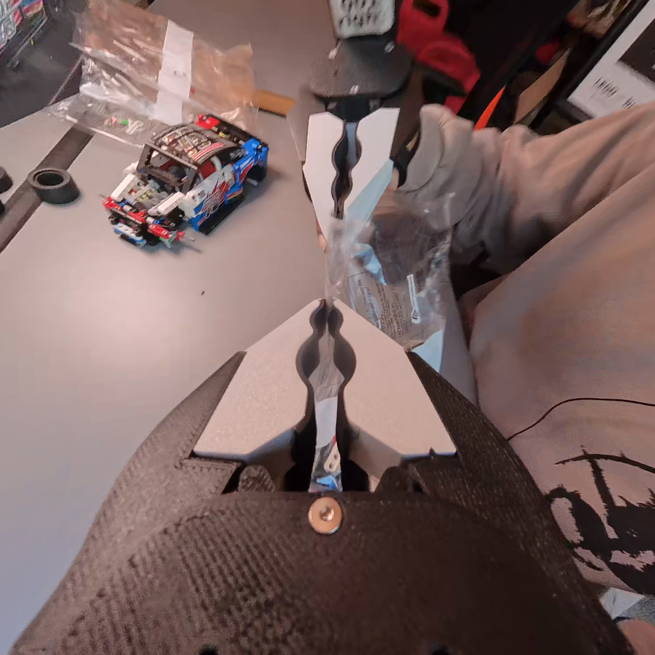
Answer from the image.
By what amount is the black tyre at (53, 184) deeper than the grey table at (124, 336)? Tell me briefly.
The gap is 61mm.

Could you check if the spot at (365, 89) is closer to the camera than 90mm? True or false?
false

camera to the spot at (471, 182) distance pls
Tell me briefly.
About 376mm.

Let me know whether the spot at (592, 530) is farther from the camera than 500mm. True or false?
false

Which is closer to where the photo was taken from, the spot at (479, 294) or the spot at (341, 6)? Tell me briefly.
That would be the spot at (341, 6).

Tell me the distance from the viewpoint to the spot at (477, 194). Tell me briefly.
392mm, roughly.

The spot at (440, 18) is how far from the camera? Tell me briefly.
Approximately 1021mm.

